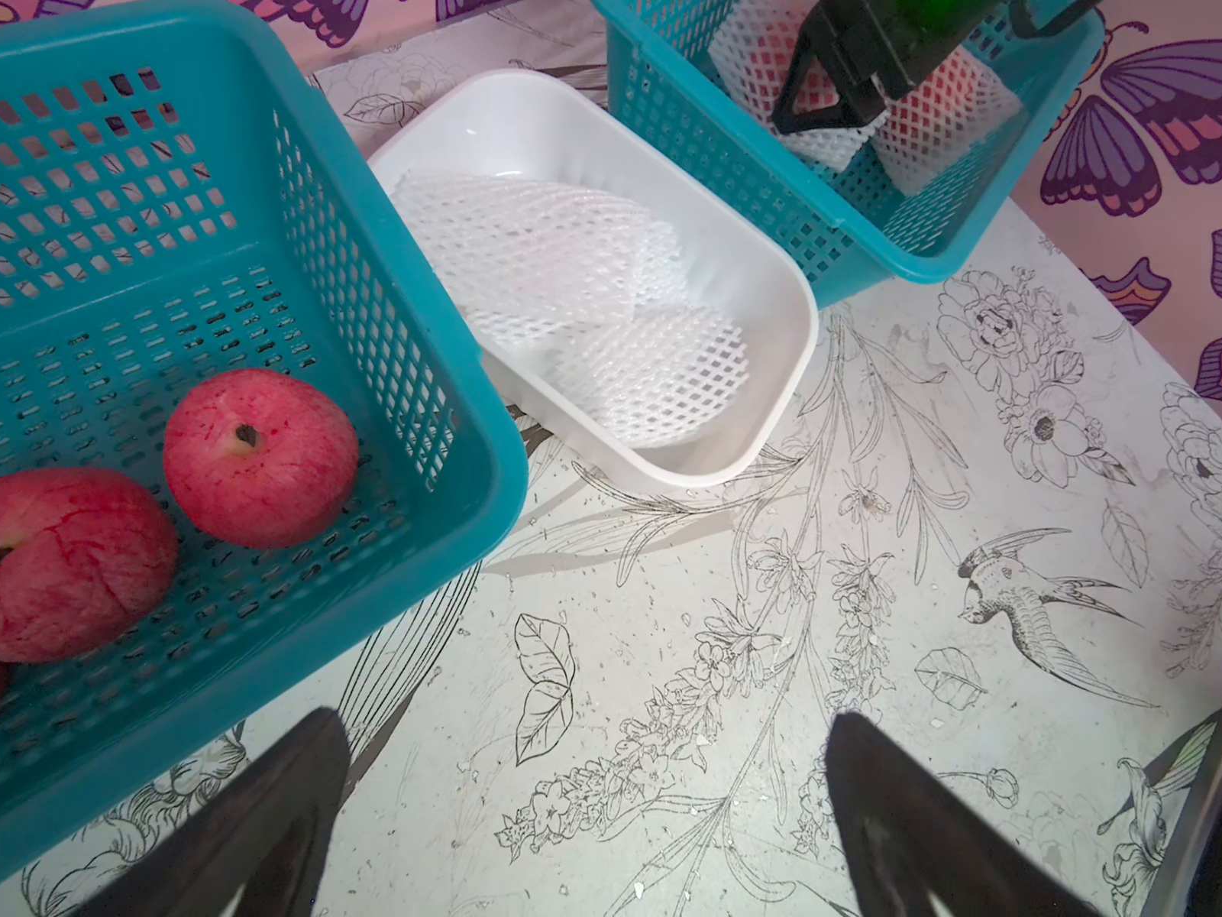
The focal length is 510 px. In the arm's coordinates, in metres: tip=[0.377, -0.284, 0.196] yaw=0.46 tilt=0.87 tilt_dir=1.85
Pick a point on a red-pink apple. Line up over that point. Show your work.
Red-pink apple: at (260, 450)
Where the gripper would land: (515, 695)
Offset right in the picture ≈ -0.109 m
Offset up in the picture ≈ 0.086 m
Picture right, in the arm's axes = (cos(yaw), sin(yaw)) = (cos(0.46), sin(0.46)) = (0.896, 0.444)
Picture up, in the arm's axes = (-sin(yaw), cos(yaw)) = (-0.444, 0.896)
Move = offset right × picture right + offset up × picture up = -0.109 × (0.896, 0.444) + 0.086 × (-0.444, 0.896) = (-0.136, 0.029) m
New position = tip + move = (0.377, -0.284) + (-0.136, 0.029) = (0.241, -0.255) m
Distance to move = √((-0.136)² + 0.029²) = 0.139 m
Lined up to begin with (within 0.02 m)? 0.139 ≥ 0.02, so no
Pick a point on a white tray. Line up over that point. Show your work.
White tray: at (510, 125)
Where the gripper would land: (515, 695)
Offset right in the picture ≈ -0.022 m
Offset up in the picture ≈ 0.307 m
Picture right, in the arm's axes = (cos(yaw), sin(yaw)) = (cos(0.46), sin(0.46)) = (0.896, 0.444)
Picture up, in the arm's axes = (-sin(yaw), cos(yaw)) = (-0.444, 0.896)
Move = offset right × picture right + offset up × picture up = -0.022 × (0.896, 0.444) + 0.307 × (-0.444, 0.896) = (-0.156, 0.265) m
New position = tip + move = (0.377, -0.284) + (-0.156, 0.265) = (0.221, -0.019) m
Distance to move = √((-0.156)² + 0.265²) = 0.308 m
Lined up to begin with (within 0.02 m)? 0.308 ≥ 0.02, so no
